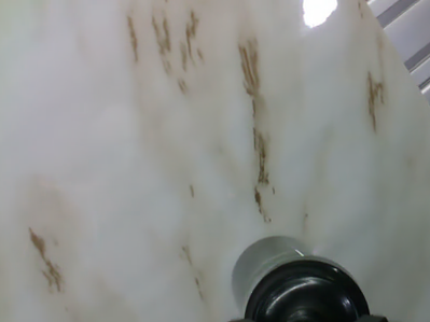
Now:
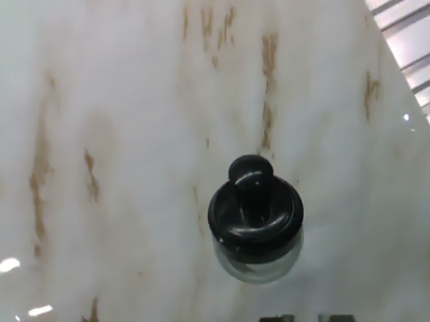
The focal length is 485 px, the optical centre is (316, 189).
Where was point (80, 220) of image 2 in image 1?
[43, 318]
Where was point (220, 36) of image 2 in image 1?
[183, 51]
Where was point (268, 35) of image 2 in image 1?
[245, 42]
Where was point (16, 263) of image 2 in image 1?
out of view
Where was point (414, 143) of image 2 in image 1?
[426, 148]
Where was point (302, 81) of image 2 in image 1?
[295, 95]
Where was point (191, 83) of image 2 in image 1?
[156, 118]
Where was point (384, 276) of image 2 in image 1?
[409, 296]
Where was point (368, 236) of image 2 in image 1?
[388, 259]
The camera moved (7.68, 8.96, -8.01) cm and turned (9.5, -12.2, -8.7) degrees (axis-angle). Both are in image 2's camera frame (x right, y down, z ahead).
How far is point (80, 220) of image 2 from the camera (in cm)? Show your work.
Match in image 1: (43, 318)
Lens distortion: small
With the camera's turn undone = (43, 318) rotated by (-9.5, 12.2, 8.7) degrees = (135, 357)
Shift in y = 357 - 220 = 137 px
Pixels from centre = 357 - 189 = 168 px
Depth = (focal length * move down - pixels from centre * move ahead) / shift = (485 * 8.96 - 168 * (-8.01)) / 137 = (4345.6 - (-1345.68)) / 137 = 5691.28 / 137 = 41.5 cm
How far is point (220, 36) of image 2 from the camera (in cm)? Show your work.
Match in image 1: (183, 51)
Lens distortion: small
With the camera's turn undone = (183, 51) rotated by (-9.5, 12.2, 8.7) degrees = (307, 128)
Shift in y = 128 - 36 = 92 px
Pixels from centre = 128 - 189 = -61 px
Depth = (focal length * move down - pixels from centre * move ahead) / shift = (485 * 8.96 - (-61) * (-8.01)) / 92 = (4345.6 - 488.61) / 92 = 3856.99 / 92 = 41.9 cm
